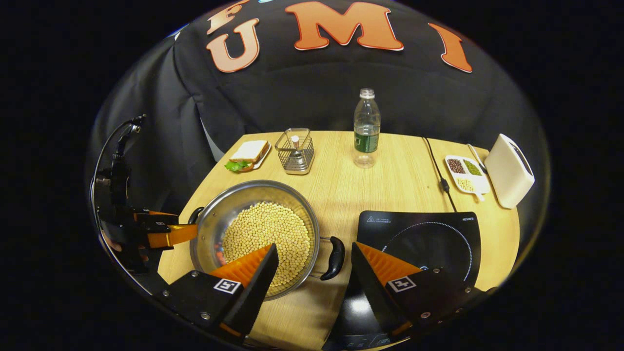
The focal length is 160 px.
Query: Which object has the greater depth, the cooktop at 419,239 or the rack at 295,151?
1. the cooktop
2. the rack
Result: 2
Query: Which one is more in the foreground, the counter at 390,180 or the pot at 256,234?
1. the pot
2. the counter
Result: 1
Query: Quick one: point 300,204 nearer the lens than point 274,208?
1. Yes
2. No
Result: 1
Query: How far is point 424,198 from me, looking through this camera?
1. 90.5 centimeters
2. 29.1 centimeters
3. 51.3 centimeters
4. 16.5 centimeters
Result: 2
Query: Estimate how far from the lens point 374,129 is.
1. 61.4 centimeters
2. 30.8 centimeters
Result: 2
Query: please estimate depth for point 414,169
1. 19.6 centimeters
2. 35.3 centimeters
3. 10.9 centimeters
Result: 2
